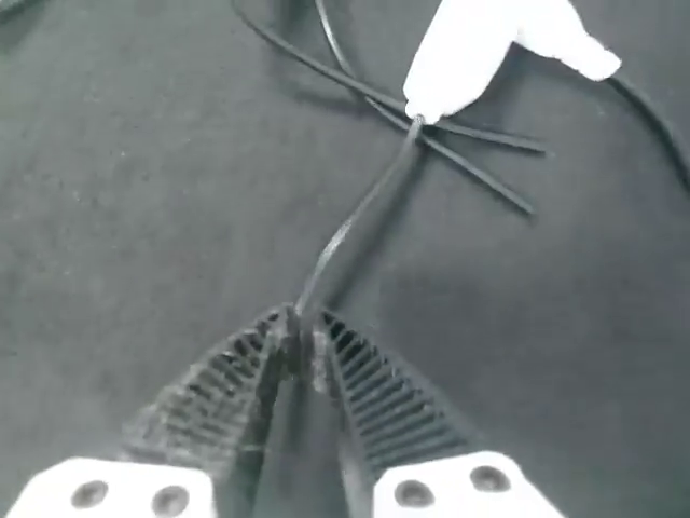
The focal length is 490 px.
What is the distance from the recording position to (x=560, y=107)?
16.5 centimetres

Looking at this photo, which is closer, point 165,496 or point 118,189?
point 165,496

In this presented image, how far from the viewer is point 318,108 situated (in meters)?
0.166

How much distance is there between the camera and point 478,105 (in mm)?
165

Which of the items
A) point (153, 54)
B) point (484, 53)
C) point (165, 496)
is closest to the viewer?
point (165, 496)

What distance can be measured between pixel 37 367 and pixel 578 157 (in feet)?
0.636

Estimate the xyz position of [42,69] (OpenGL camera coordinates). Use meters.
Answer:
(-0.102, 0.063, -0.169)

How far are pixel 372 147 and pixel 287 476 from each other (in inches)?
4.44

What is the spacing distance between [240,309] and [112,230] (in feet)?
0.167

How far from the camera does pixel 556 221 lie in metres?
0.163

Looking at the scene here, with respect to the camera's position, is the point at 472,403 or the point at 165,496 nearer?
the point at 165,496

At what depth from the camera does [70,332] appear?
16.5 cm

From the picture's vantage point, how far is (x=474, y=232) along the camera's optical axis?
163 millimetres

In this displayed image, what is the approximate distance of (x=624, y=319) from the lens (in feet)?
0.528

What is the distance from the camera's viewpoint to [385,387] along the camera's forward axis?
0.309 feet

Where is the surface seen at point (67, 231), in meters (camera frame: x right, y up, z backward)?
(-0.091, 0.007, -0.166)

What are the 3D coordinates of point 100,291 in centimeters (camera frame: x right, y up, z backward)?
(-8.0, -1.3, -16.5)

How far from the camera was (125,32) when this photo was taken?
169mm

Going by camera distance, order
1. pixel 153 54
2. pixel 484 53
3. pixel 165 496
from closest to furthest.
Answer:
pixel 165 496
pixel 484 53
pixel 153 54

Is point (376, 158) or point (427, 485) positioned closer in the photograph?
point (427, 485)

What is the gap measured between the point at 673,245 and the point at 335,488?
136 mm

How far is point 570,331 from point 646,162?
6.2 cm

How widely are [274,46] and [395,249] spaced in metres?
0.080
